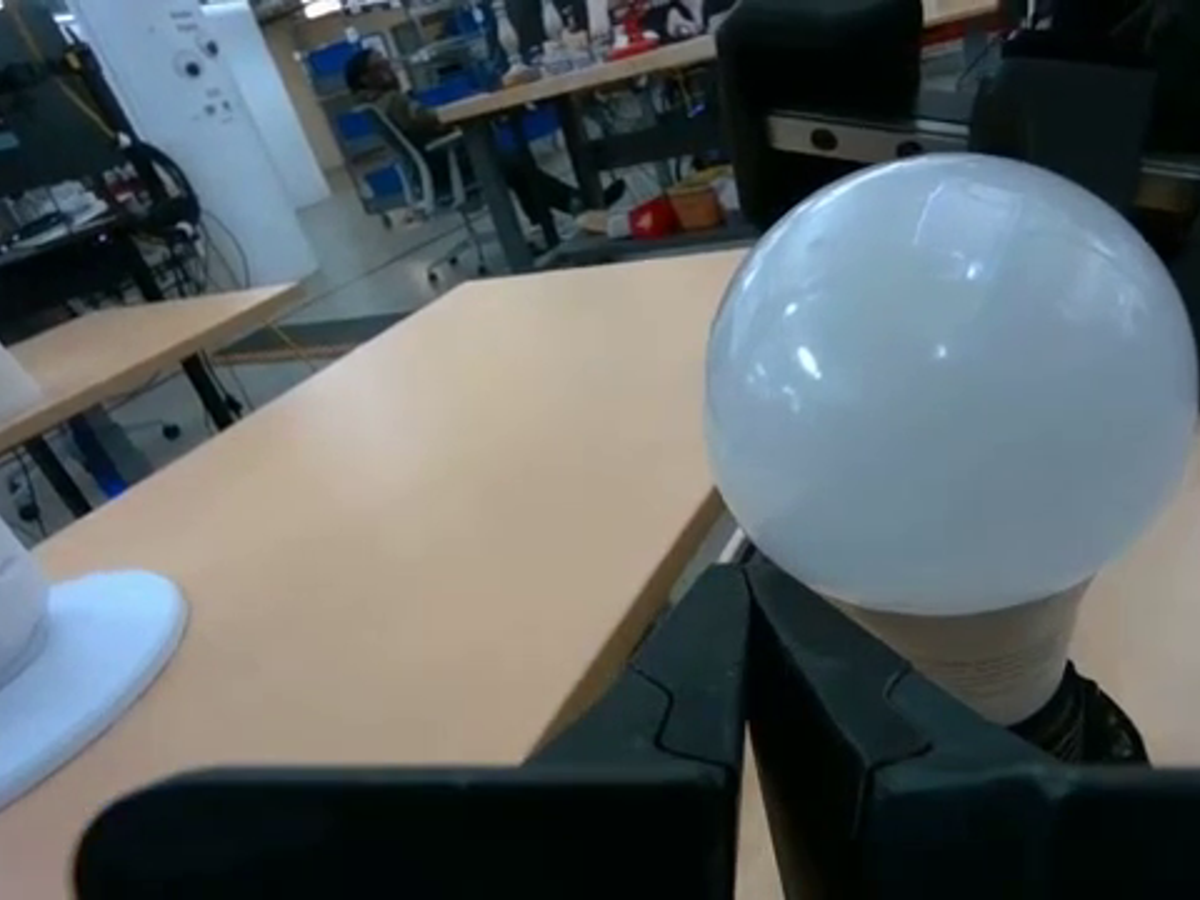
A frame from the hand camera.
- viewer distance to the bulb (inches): 4
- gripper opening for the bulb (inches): 3
